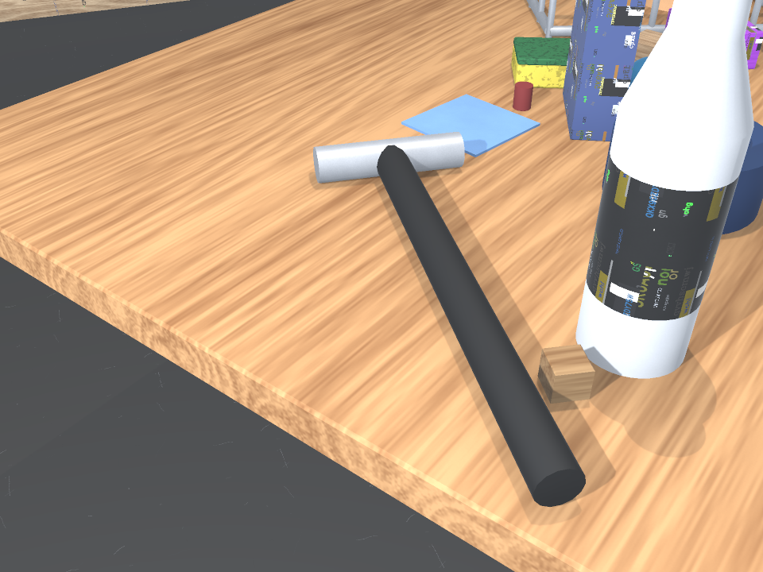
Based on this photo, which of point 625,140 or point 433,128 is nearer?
point 625,140

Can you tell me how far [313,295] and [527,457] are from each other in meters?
0.181

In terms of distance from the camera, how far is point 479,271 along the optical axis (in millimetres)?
510

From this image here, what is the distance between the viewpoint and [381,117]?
0.690 metres

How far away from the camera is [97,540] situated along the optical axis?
1.202 metres

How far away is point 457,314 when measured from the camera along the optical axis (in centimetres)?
44.3

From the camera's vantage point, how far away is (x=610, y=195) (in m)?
0.392

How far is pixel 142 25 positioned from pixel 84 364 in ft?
6.181

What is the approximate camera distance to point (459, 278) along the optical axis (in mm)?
461

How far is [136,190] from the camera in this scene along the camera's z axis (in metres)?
0.592

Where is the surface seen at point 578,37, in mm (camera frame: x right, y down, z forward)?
(158, -199, 649)

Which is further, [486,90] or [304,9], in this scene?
[304,9]

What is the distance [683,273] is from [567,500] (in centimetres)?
12.3

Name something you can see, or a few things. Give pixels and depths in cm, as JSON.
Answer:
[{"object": "block", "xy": [566, 373], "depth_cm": 40.5}, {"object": "tile", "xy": [473, 123], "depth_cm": 67.6}]

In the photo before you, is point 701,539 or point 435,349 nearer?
point 701,539

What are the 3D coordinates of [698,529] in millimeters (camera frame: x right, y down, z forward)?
(139, 107, 355)

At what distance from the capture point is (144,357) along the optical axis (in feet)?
5.016

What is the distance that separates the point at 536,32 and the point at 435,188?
351 millimetres
